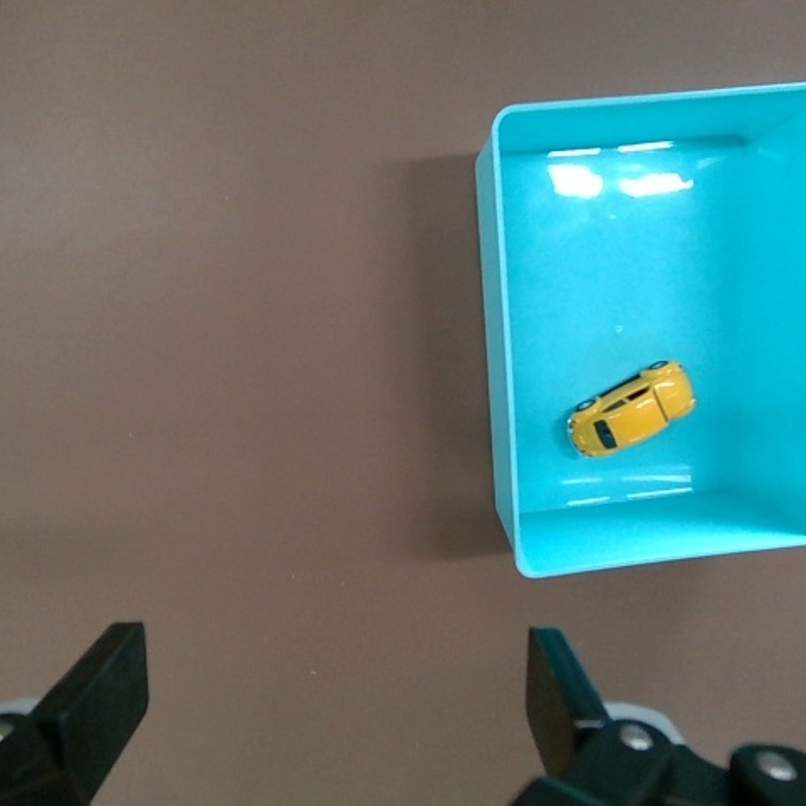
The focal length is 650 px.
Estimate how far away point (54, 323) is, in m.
0.508
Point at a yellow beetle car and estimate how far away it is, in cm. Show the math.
Location: (628, 412)
Edges: (573, 443), (689, 379)
Span in pixels = sqrt((689 - 573)^2 + (443 - 379)^2) = 132 px
True span: about 10.5 cm
Distance = focal length * true span / span in pixels = 650 * 10.5 / 132 = 51.7 cm
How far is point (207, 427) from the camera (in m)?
0.532
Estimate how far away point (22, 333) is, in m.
0.507
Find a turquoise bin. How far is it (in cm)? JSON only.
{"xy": [659, 227], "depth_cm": 52.3}
